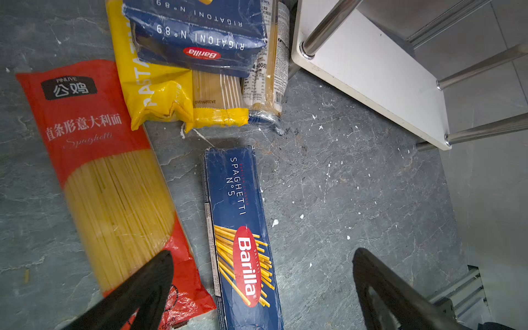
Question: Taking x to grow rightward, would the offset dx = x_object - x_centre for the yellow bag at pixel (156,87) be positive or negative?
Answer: Negative.

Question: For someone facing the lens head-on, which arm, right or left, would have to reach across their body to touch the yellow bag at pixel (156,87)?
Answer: Left.

